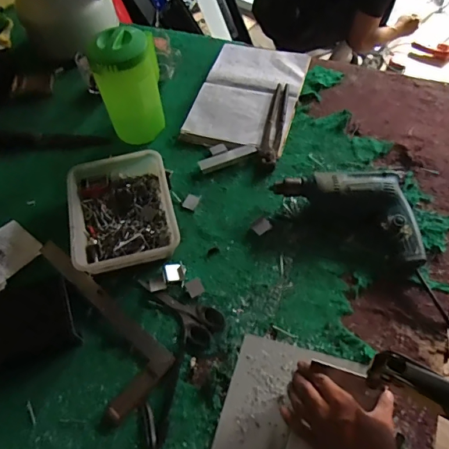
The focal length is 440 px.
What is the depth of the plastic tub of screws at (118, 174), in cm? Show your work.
Edges: (68, 224), (171, 200)
Physical size: about 18.1 cm
Apparent size = sqrt((171 - 68)^2 + (224 - 200)^2) = 106 px
Distance = focal length * physical size / apparent size = 440 * 18.1 / 106 = 75.1 cm
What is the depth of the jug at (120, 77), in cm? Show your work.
Edges: (113, 27), (146, 143)
Physical size: about 22.7 cm
Apparent size = sqrt((146 - 113)^2 + (143 - 27)^2) = 121 px
Distance = focal length * physical size / apparent size = 440 * 22.7 / 121 = 82.5 cm
